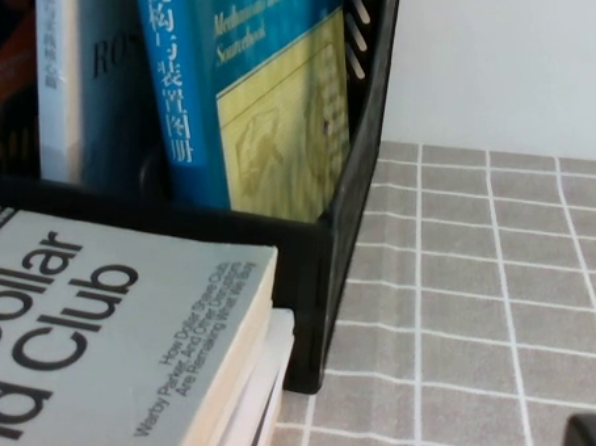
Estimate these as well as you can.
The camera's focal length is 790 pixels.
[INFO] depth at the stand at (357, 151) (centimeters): 38.5
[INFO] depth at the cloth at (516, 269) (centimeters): 47.4
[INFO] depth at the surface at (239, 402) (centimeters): 29.6
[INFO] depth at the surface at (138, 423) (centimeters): 23.0
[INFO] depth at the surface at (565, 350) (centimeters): 41.3
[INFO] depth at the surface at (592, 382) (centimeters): 39.3
